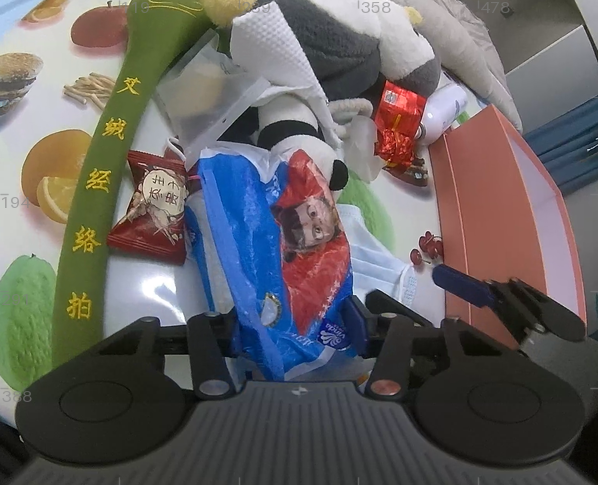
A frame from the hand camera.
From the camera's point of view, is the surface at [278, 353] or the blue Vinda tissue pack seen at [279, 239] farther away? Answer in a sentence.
Of the blue Vinda tissue pack seen at [279, 239] and the surface at [278, 353], the camera is farther from the blue Vinda tissue pack seen at [279, 239].
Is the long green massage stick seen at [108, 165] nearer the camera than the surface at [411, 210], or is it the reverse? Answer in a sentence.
Depth-wise, of the long green massage stick seen at [108, 165] and the surface at [411, 210], the nearer is the long green massage stick seen at [108, 165].
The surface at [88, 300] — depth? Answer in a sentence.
The surface at [88, 300] has a depth from the camera of 124 mm.
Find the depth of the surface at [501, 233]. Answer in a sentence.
The distance between the lens and the surface at [501, 233] is 246 mm.
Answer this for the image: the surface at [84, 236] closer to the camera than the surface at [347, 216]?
yes
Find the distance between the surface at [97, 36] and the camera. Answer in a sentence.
From where the picture was taken, the surface at [97, 36] is about 180 mm away.
